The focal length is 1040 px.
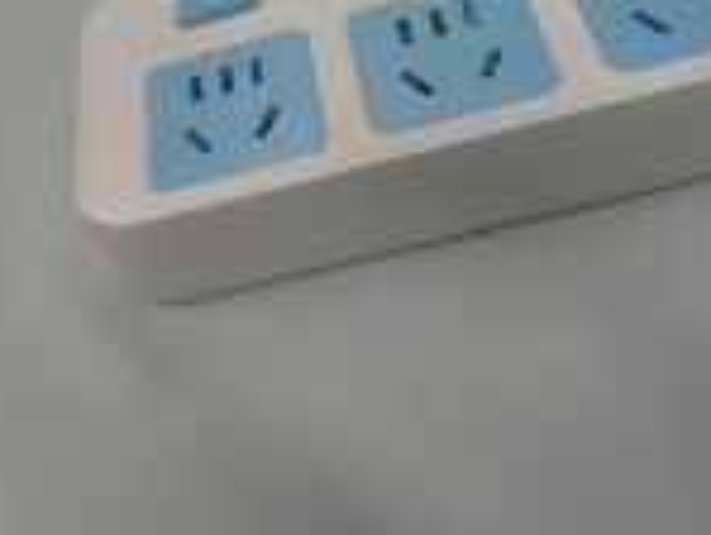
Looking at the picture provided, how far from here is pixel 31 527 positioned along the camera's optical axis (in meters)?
0.191

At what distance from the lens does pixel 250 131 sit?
0.193 m

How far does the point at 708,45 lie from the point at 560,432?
0.070 m

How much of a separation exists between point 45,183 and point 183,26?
54 mm

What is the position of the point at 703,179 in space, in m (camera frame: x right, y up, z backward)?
(0.064, 0.017, -0.203)

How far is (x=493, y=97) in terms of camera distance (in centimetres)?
18.5

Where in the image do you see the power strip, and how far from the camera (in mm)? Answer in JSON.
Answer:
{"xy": [536, 31], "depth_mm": 192}

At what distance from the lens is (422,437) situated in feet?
0.611

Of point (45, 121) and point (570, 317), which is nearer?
point (570, 317)

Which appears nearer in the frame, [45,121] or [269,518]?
[269,518]

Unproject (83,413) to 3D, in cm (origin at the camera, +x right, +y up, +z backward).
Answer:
(-5.4, -2.8, -20.2)

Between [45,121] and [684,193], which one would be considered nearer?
[684,193]

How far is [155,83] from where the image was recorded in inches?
8.12

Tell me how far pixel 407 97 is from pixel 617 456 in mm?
70

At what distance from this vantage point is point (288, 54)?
7.96 inches

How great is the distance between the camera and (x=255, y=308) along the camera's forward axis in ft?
0.682

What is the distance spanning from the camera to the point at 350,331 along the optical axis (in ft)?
0.658
